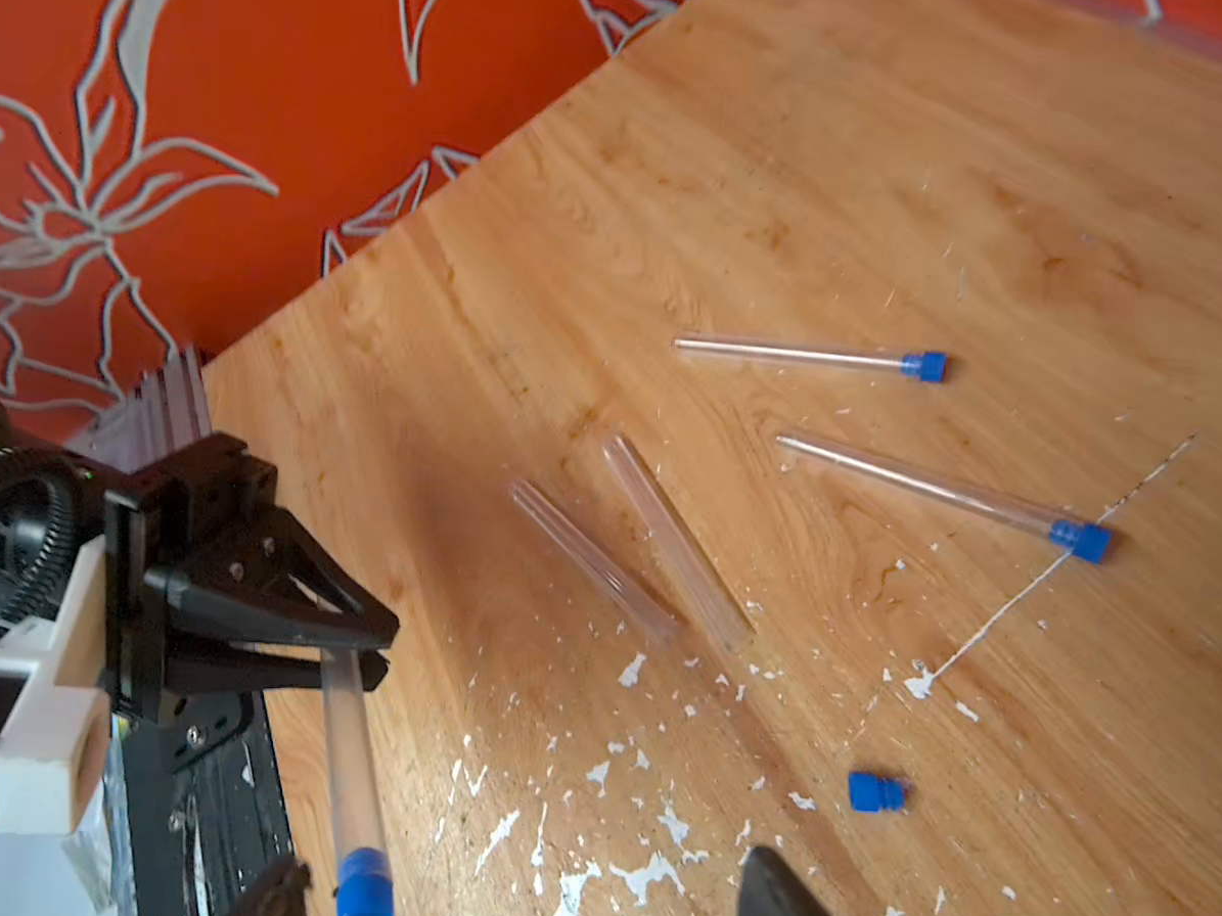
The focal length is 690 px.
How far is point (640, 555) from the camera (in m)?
0.416
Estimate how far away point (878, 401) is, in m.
0.401
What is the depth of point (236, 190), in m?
0.640
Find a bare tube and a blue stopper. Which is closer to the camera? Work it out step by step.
Bare tube: at (706, 599), depth ≈ 38.8 cm
Blue stopper: at (1088, 540), depth ≈ 31.8 cm
Compare the depths: 31.8 < 38.8
Closer to the camera: blue stopper
